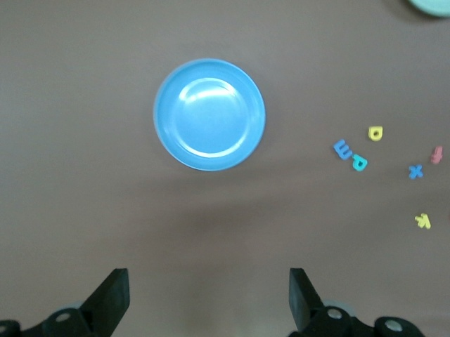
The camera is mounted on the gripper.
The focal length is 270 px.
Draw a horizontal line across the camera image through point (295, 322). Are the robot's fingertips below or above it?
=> Above.
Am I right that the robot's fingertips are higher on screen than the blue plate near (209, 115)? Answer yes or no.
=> No.
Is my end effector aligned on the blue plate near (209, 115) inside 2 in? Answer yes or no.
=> No.
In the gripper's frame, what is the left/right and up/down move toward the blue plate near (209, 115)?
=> 0.9 in to the left, 5.3 in up.
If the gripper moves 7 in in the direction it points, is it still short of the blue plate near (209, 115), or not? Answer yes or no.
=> Yes.
